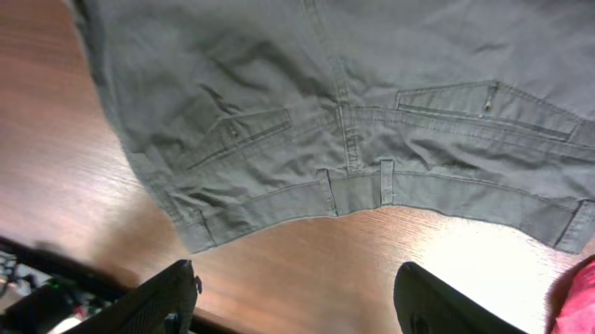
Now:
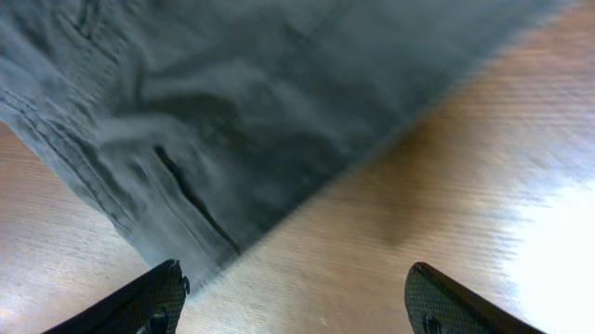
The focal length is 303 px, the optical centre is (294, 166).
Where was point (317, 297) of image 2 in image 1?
[304, 230]
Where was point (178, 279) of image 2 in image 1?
on the gripper
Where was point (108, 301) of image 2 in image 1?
on the gripper
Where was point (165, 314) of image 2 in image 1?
on the gripper
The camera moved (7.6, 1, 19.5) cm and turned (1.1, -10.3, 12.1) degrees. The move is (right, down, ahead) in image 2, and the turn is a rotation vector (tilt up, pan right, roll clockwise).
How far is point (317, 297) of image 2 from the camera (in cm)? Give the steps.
Same point in image 1: (304, 230)
Lens distortion: small
Corrected for the turn = (304, 230) rotated by (-1.1, 10.3, -12.1) degrees = (374, 228)
Shift in y = 228 - 297 = -69 px
Pixels from centre = 228 - 166 = 62 px
Depth = (focal length * move down - pixels from centre * move ahead) / shift = (303 * 1 - 62 * 19.5) / (-69) = (303 - 1209) / (-69) = -906 / (-69) = 13.1 cm
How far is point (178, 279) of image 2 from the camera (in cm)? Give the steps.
Same point in image 1: it moves with the camera, so can't triangulate
Depth by eye ~ 9.1 cm
